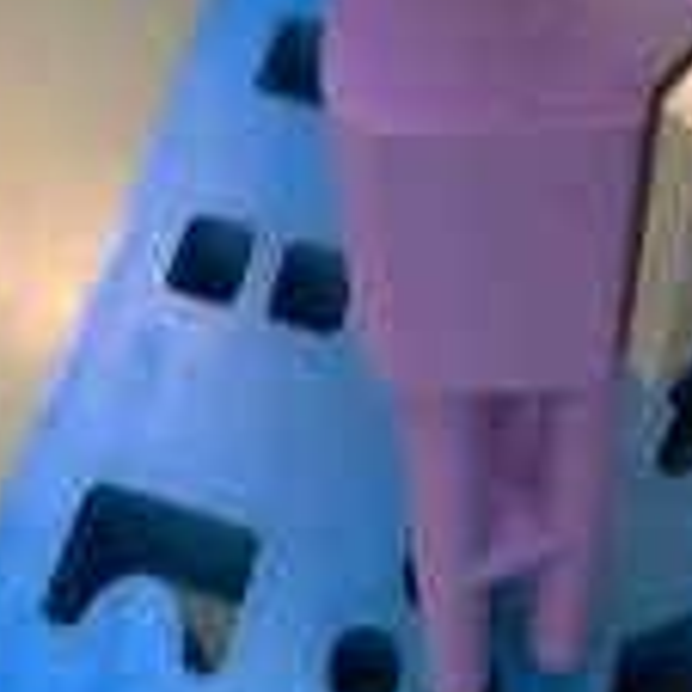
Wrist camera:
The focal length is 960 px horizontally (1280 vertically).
Question: Which is further off, the spot at column 223, row 82 or the spot at column 235, row 652?
Answer: Looks like the spot at column 223, row 82.

Question: How far is the spot at column 437, row 113 from me, looking through this camera? Roughly is fine.
Answer: 113 mm from the camera.

Question: Compute the norm of the vector from the spot at column 419, row 450 to the spot at column 297, row 646. Roughly is fine.
Answer: Just about 97 mm.

Question: Depth estimate for the spot at column 682, row 290, please. Roughly is fine.
Answer: It's 123 mm away.

Question: whats closer to the camera the spot at column 419, row 450 or the spot at column 297, row 646
Answer: Should be the spot at column 419, row 450.

Question: I'd like the distance from the camera to the spot at column 192, row 664. Roughly is fine.
Answer: Estimated at 262 mm.

